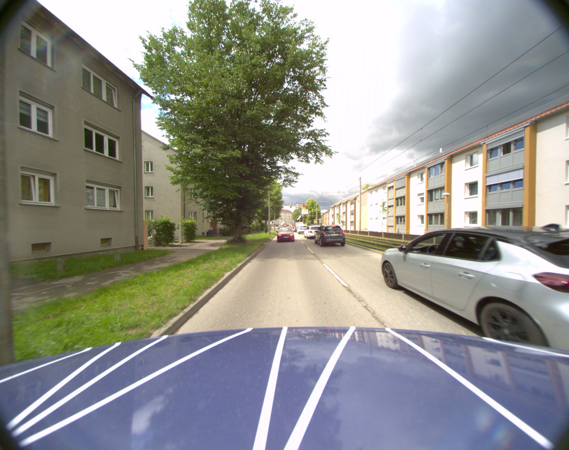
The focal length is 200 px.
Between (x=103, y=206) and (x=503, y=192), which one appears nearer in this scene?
(x=103, y=206)

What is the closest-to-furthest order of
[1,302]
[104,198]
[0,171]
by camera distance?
[1,302]
[0,171]
[104,198]

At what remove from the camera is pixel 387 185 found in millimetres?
33138

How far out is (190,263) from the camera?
797 centimetres

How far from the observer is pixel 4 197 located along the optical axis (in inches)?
253

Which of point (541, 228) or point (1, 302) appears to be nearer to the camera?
point (1, 302)

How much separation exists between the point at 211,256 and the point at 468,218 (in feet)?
74.0

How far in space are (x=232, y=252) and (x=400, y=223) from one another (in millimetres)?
26501

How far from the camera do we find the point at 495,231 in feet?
51.1

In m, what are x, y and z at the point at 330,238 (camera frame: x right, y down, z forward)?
(3.00, 0.77, 13.48)

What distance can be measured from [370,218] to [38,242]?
138ft

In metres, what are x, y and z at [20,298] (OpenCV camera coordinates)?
(-6.01, 1.60, 4.52)

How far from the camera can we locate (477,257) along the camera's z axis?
2.67 m

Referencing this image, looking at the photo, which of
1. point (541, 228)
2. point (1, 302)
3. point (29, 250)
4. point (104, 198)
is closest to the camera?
point (1, 302)

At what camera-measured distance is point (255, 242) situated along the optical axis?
18951mm

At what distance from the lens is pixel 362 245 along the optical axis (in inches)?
697

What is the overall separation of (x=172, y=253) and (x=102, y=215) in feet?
11.9

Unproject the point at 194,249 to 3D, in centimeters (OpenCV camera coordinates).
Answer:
(-628, 153, 1383)

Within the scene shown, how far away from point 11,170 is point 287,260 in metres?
10.4

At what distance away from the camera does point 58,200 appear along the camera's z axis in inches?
308

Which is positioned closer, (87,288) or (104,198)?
(87,288)

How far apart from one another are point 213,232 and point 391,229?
2641cm

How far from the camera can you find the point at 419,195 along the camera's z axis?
25.1m
